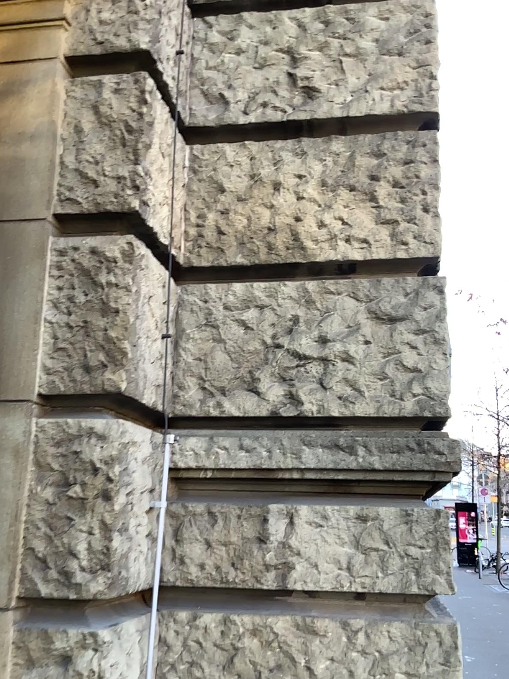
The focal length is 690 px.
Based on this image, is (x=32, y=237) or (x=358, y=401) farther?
(x=358, y=401)

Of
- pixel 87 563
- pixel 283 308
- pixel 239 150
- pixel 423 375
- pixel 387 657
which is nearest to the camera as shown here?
pixel 87 563

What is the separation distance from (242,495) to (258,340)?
487 millimetres

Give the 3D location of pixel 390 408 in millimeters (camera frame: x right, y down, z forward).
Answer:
(410, 208, 2051)

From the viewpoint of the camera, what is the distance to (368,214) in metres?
2.22

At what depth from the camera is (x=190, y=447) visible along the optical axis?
82.4 inches

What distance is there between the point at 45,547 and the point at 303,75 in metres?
1.74

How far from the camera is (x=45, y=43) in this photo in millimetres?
2093

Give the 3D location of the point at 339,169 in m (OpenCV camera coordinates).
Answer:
(0.28, -0.56, 2.28)

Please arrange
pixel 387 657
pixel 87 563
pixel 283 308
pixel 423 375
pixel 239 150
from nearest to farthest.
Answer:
1. pixel 87 563
2. pixel 387 657
3. pixel 423 375
4. pixel 283 308
5. pixel 239 150

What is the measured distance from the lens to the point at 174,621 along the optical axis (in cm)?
199

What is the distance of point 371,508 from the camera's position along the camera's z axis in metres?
1.95

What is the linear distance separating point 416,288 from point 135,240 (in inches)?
34.5

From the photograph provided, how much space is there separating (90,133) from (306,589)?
1.47m

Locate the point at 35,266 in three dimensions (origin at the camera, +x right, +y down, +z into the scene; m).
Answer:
(-0.60, -0.20, 1.90)

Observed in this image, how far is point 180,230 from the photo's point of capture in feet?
7.63

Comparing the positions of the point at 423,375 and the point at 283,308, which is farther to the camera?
the point at 283,308

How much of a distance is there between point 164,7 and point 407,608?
207 centimetres

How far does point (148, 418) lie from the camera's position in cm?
198

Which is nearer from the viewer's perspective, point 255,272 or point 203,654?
point 203,654

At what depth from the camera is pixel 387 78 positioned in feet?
7.67

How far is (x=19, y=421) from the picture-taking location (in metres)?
1.79

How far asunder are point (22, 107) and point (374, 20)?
1.24m
